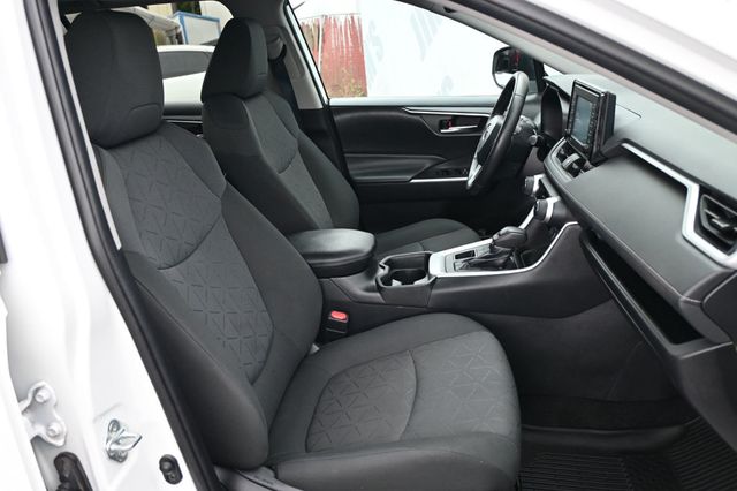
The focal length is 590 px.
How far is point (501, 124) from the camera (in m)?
1.669
